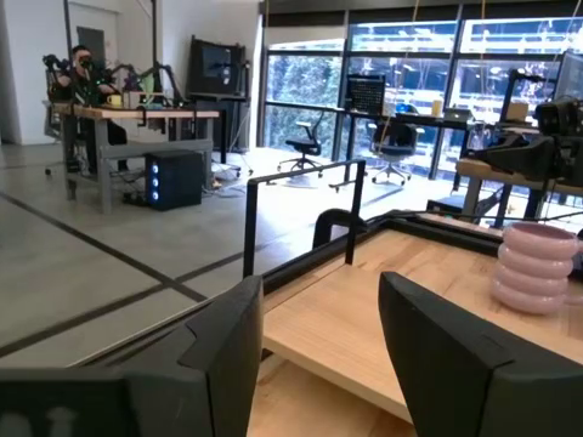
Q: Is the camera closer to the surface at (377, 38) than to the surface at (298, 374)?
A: no
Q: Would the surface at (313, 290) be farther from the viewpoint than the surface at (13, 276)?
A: no
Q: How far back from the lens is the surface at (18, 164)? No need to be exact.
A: approx. 13 ft
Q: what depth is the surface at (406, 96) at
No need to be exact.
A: approx. 13 ft
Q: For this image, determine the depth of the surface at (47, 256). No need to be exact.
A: approx. 7 ft
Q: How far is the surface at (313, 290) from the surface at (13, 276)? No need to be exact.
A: approx. 7 ft
